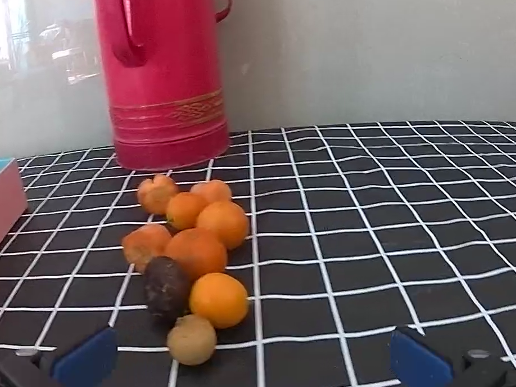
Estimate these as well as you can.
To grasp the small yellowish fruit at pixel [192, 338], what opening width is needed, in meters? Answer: 0.026 meters
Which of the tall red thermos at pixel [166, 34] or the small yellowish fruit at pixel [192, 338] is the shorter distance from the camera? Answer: The small yellowish fruit
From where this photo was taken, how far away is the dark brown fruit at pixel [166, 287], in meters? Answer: 0.226 meters
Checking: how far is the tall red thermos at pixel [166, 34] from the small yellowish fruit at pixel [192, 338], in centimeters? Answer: 33.3 centimeters
